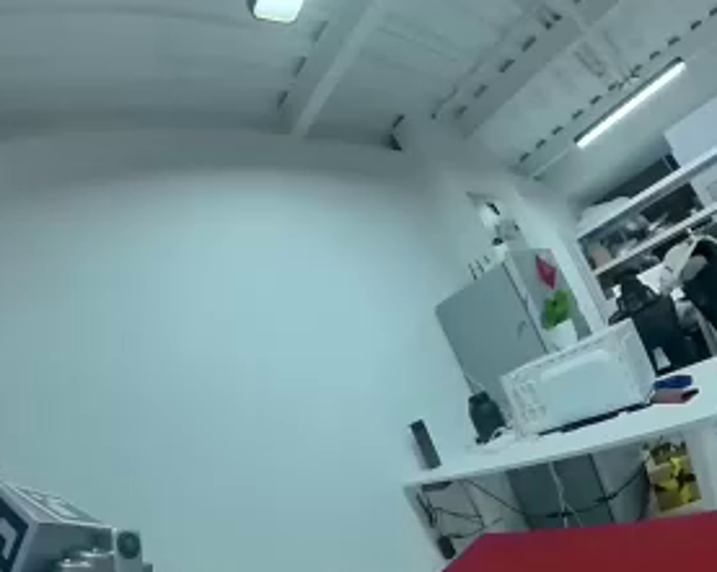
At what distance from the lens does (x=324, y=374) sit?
1625 millimetres

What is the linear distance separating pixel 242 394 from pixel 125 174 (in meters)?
1.124

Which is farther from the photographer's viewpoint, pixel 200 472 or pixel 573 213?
pixel 573 213

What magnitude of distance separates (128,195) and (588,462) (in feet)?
7.778

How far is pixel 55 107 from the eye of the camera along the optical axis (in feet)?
5.201

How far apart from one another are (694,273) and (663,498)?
48.17 inches

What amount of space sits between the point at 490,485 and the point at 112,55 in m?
2.708

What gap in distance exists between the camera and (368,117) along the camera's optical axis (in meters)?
2.789

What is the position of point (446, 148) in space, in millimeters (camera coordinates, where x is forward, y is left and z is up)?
(2859, -626, 1005)

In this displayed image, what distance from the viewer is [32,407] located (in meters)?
0.997

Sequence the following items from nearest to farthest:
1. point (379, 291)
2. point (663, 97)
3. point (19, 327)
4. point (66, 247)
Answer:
1. point (19, 327)
2. point (66, 247)
3. point (379, 291)
4. point (663, 97)

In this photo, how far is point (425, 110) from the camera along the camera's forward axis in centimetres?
295.5

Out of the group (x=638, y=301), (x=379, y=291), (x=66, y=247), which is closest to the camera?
(x=66, y=247)

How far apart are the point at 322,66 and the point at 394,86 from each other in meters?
0.748

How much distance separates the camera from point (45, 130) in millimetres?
1546

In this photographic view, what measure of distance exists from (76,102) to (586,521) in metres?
3.148

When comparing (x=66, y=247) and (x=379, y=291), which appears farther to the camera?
(x=379, y=291)

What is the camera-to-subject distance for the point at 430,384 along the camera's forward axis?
75.21 inches

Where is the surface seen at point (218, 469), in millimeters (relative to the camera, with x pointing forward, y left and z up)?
(1200, 489, -614)

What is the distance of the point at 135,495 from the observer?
1.019 m

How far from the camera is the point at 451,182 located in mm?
2640

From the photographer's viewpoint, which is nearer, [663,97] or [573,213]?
[663,97]

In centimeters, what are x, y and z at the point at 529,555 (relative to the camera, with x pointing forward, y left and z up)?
(60.0, -33.8, -49.9)
